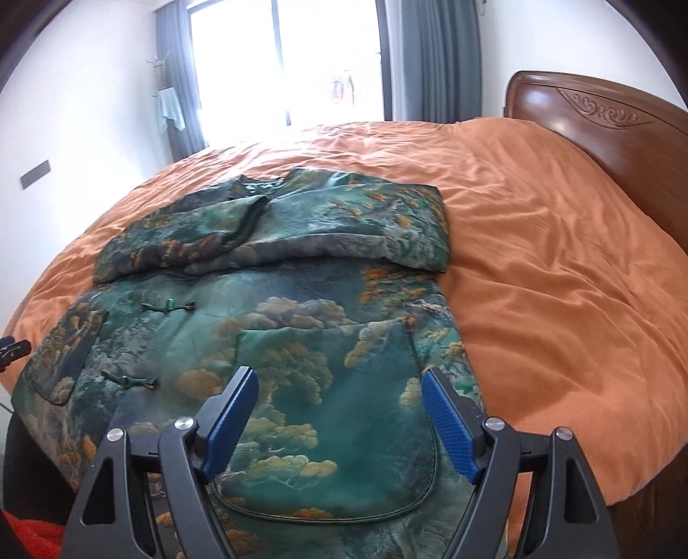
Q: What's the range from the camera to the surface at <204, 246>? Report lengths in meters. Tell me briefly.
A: The surface at <204, 246> appears at a camera distance of 0.283 meters.
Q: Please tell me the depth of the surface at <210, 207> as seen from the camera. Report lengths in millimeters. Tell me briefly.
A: Along the camera's viewing axis, the surface at <210, 207> is 355 millimeters out.
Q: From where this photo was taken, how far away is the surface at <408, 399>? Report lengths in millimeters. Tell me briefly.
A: The range from the camera to the surface at <408, 399> is 152 millimeters.
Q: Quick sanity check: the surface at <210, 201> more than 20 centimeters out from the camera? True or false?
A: True.
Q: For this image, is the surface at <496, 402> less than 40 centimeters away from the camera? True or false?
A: True.
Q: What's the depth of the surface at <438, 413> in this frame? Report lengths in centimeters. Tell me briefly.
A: The surface at <438, 413> appears at a camera distance of 8.6 centimeters.
